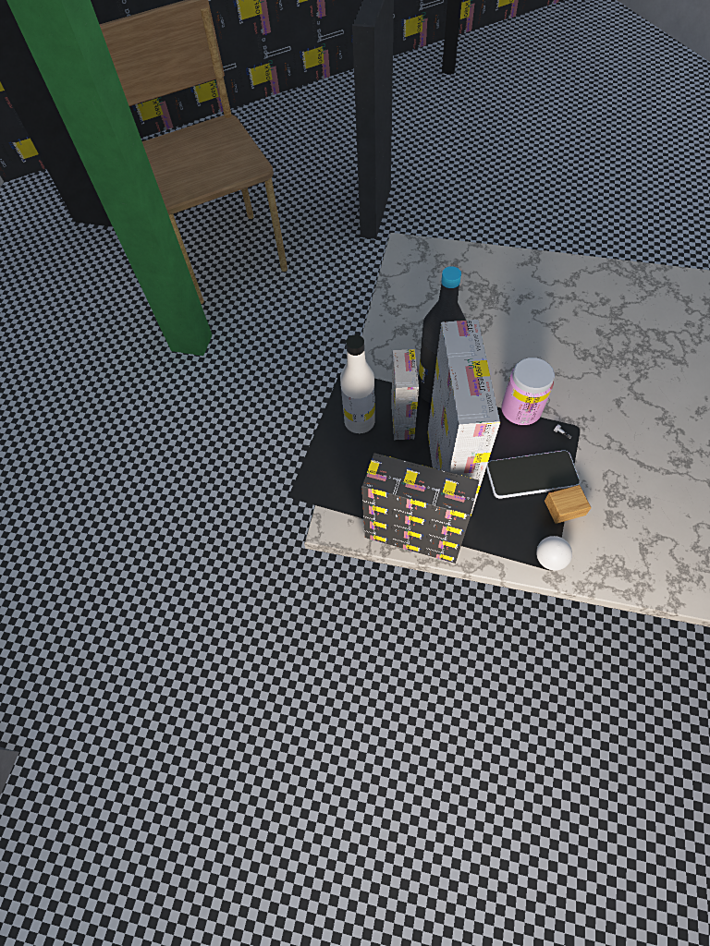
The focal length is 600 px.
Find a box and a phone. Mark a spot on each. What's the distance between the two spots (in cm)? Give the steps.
Box: at (417, 506), depth ≈ 88.7 cm
Phone: at (532, 474), depth ≈ 109.9 cm
Gap across the image ≈ 23.6 cm
Depth gap = 109.9 − 88.7 = 21.2 cm
Total distance = √(gap across the image² + depth gap²) = √(23.6² + 21.2²) = 31.7 cm
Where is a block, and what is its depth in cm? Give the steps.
Pixel: (568, 503)
Edges: (548, 509), (586, 498)
Size in pixels = √((586 − 548)² + (509 − 498)²) = 40 px
True size ≈ 6.6 cm
Depth = focal length × true size / size in pixels = 600 × 6.6 / 40 = 99.0 cm
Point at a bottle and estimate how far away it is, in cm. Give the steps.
Pixel: (358, 388)
Edges: (341, 384), (373, 383)
Size in pixels = √((373 − 341)² + (384 − 383)²) = 32 px
True size ≈ 5.6 cm
Depth = focal length × true size / size in pixels = 600 × 5.6 / 32 = 105.0 cm
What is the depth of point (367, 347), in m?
1.269
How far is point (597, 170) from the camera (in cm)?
279.4
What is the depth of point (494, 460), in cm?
111.6
